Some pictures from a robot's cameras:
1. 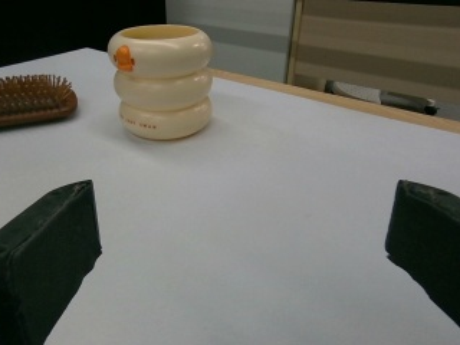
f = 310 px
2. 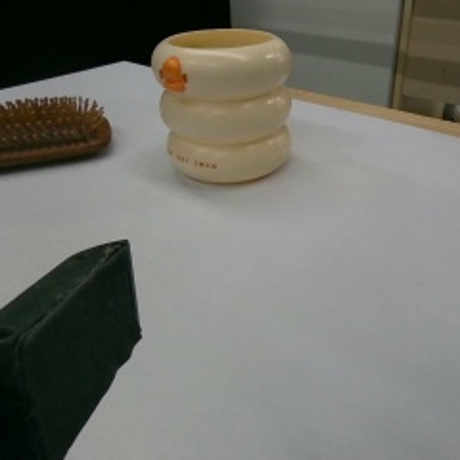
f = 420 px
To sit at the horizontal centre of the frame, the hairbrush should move right.
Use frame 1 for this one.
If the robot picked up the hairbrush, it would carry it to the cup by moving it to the right in the frame.
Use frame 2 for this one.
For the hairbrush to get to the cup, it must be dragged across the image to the right.
